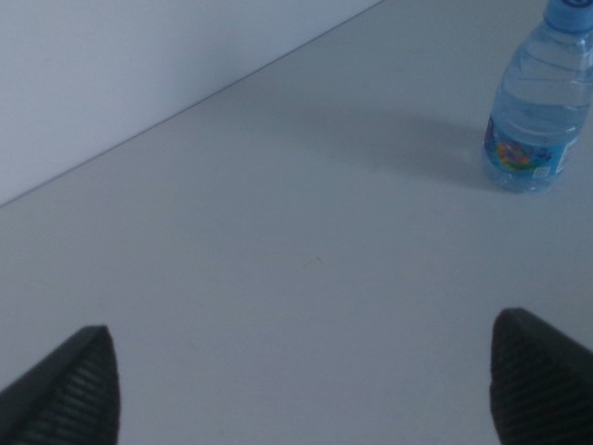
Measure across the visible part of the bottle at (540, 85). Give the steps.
Actual span ~ 6.3 cm
Edge pixels: (505, 71), (590, 105)
Apparent span = sqrt((590 - 505)**2 + (105 - 71)**2) = 92 px
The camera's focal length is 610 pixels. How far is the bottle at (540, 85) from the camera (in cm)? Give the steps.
Distance = focal length * actual span / apparent span = 610 * 6.3 / 92 = 41.8 cm
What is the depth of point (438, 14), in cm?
66.6
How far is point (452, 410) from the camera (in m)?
0.40
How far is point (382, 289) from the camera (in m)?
0.46
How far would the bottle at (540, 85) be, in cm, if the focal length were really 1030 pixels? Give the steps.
Distance = focal length * actual span / apparent span = 1030 * 6.3 / 92 = 70.5 cm
